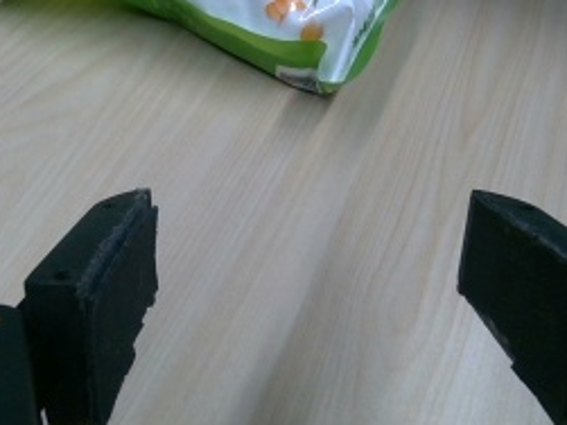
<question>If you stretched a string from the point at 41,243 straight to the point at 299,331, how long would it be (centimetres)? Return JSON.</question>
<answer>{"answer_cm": 10.0}</answer>
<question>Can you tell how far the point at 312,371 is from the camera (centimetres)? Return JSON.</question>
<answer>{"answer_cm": 16.3}</answer>
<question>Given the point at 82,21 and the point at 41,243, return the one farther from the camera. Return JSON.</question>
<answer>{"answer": "point at 82,21"}</answer>
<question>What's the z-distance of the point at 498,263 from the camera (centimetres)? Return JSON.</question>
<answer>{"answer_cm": 9.2}</answer>
